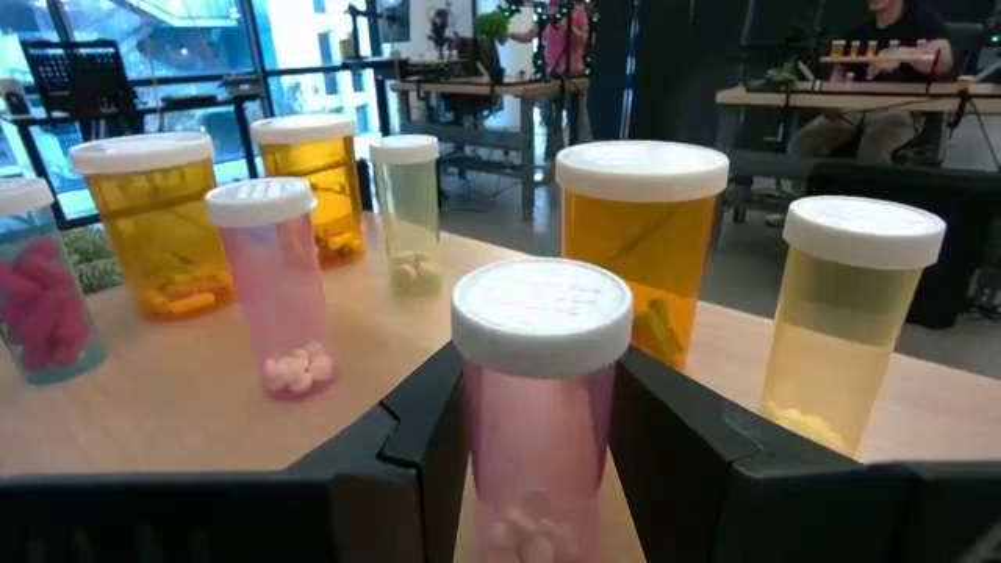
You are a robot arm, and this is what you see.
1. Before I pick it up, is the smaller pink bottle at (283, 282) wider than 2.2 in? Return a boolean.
False
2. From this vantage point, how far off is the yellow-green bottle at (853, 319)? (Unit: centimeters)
Roughly 10.4 cm
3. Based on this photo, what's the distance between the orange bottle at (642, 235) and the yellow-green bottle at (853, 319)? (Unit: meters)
Roughly 0.048 m
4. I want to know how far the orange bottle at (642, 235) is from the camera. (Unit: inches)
Roughly 5.1 in
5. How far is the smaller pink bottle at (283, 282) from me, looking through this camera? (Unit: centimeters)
Roughly 14.0 cm
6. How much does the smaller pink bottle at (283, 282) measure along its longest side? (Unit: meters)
Roughly 0.065 m
